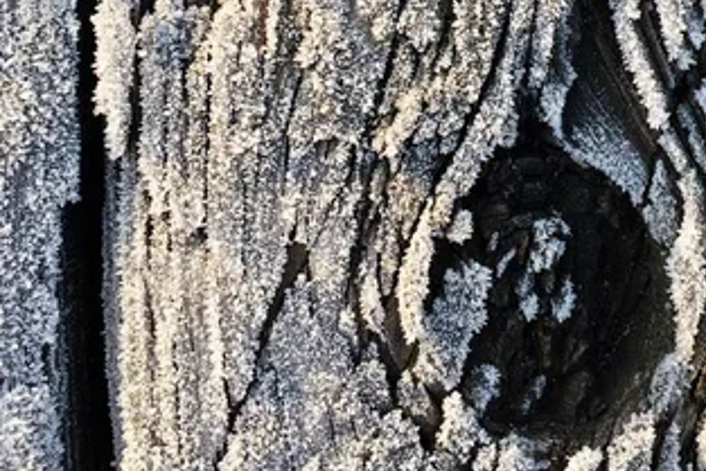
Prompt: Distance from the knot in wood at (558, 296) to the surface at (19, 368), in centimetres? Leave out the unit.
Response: 5.6

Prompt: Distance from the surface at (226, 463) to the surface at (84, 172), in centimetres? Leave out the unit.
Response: 3.4

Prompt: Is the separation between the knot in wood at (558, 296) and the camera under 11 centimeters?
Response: no

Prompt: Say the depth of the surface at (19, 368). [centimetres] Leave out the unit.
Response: 21.7

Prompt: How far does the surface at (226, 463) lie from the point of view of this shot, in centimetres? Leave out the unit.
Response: 21.6

